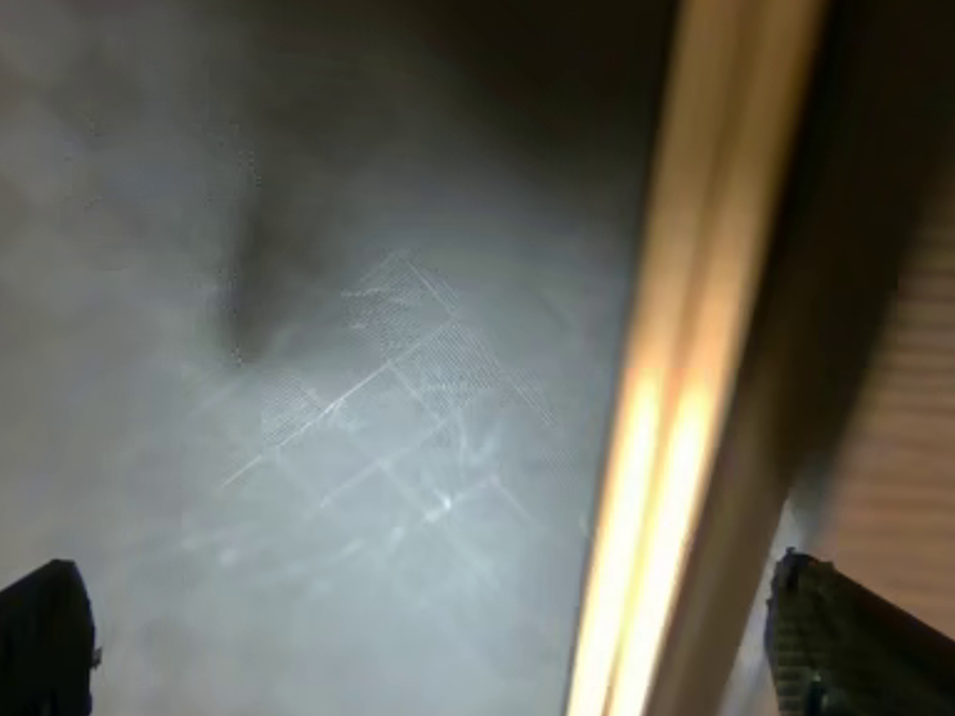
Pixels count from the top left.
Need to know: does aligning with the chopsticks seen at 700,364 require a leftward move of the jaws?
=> no
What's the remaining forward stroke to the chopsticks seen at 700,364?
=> 28mm
